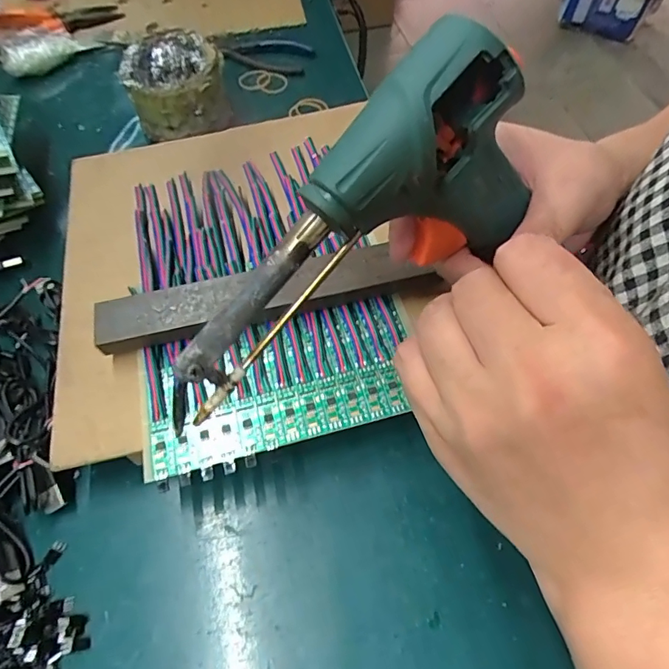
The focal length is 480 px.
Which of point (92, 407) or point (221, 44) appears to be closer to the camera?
point (92, 407)

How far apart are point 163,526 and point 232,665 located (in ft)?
0.263

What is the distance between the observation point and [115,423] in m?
0.270

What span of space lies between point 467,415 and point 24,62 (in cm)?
57.2

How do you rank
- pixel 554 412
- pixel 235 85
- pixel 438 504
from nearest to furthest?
pixel 554 412, pixel 438 504, pixel 235 85

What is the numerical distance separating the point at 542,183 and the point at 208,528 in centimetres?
25.3

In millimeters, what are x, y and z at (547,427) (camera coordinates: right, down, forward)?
(57, 25, 128)

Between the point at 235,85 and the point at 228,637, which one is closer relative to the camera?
the point at 228,637

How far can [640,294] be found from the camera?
0.216 metres

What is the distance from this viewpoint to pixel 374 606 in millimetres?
249

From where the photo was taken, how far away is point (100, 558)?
0.878 feet

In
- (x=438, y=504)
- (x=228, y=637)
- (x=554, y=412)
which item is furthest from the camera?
(x=438, y=504)

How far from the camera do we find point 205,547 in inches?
10.52

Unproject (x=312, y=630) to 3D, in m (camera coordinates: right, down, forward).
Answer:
(-0.011, 0.152, 0.245)

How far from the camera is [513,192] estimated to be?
0.709 feet

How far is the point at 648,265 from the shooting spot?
214 mm

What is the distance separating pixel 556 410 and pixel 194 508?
8.73 inches

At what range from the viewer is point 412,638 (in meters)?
0.240

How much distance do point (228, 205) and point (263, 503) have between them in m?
0.208

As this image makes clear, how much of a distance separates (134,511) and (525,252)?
0.834ft

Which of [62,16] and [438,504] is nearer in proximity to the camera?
[438,504]

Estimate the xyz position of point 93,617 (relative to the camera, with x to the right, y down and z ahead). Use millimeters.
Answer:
(-127, 150, 251)

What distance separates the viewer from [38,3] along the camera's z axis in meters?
0.526
